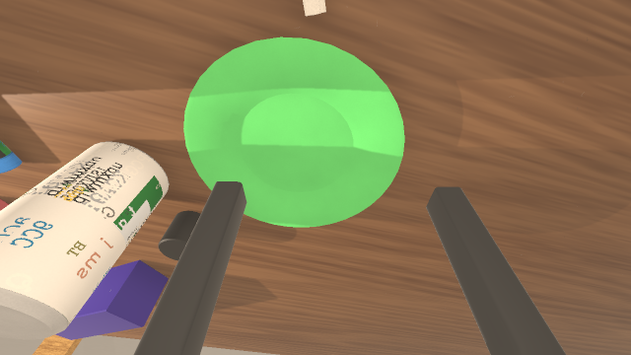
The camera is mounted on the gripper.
[request] From the wrist camera view, how far is the block near x=118, y=302 from the fingertips in millimeters? Just the number.
[reply] 314
[request] How far left or right should I steer the arm to line up with the plate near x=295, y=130 in millimeters? Just the number. Use signs: + is right.
[reply] -26
[request] Which side of the fingers is the cylinder near x=177, y=234 on, and how far over in millimeters? Just the number. Count right as positive.
[reply] -138
[request] How far do the arm's fingertips sit from the can near x=72, y=236 in millimeters? Just the number.
[reply] 154
[request] How far is the fingertip position from the point at x=350, y=311 in millimeters? Just the number.
[reply] 357
[request] How far is the point at x=512, y=89 from the end of the gripper fingers in millimeters? Just the number.
[reply] 154
[request] Operator check: the point at x=574, y=175 left or right of TCP?
[reply] right
